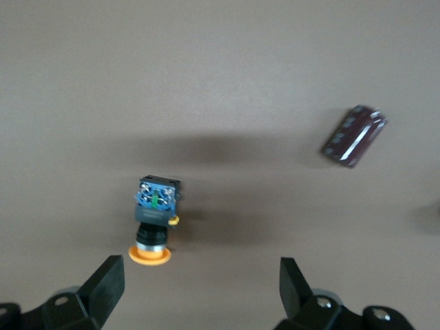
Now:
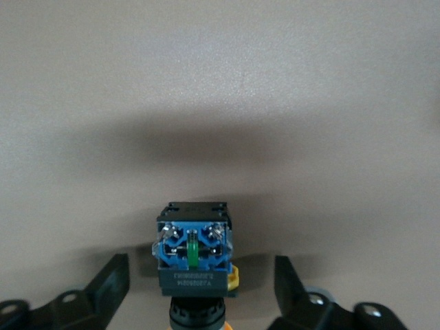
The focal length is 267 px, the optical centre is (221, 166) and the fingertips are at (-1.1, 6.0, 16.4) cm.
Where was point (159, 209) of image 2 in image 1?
[142, 176]
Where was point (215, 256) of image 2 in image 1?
[166, 204]
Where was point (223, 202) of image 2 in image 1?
[178, 180]
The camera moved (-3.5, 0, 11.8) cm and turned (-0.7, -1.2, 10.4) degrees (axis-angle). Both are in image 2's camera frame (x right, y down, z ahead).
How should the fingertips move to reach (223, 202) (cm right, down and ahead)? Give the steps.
Match in image 1: (178, 180)
Lens distortion: small
With the camera's turn undone = (178, 180) rotated by (0.7, 1.2, -10.4) degrees = (187, 184)
Parallax in x = 187 - 223 = -36 px
Pixels from centre = 187 - 221 = -34 px
Depth = (focal length · move right - pixels from centre · move ahead) / parallax = (267 · (-3.5) - (-34) · 11.8) / (-36) = (-934.5 - (-401.2)) / (-36) = -533.3 / (-36) = 14.8 cm
Right of the camera = (x - centre x) · depth / focal length = (223 - 221) · 14.8 / 267 = 0.1 cm
Down from the camera = (y - centre y) · depth / focal length = (202 - 166) · 14.8 / 267 = 2.0 cm
Offset = (right, down, depth) - fingertips = (0.1, 2.0, 14.8) - (-1.1, 6.0, 16.4) = (1.2, -4.0, -1.6) cm
Between the fingers? no
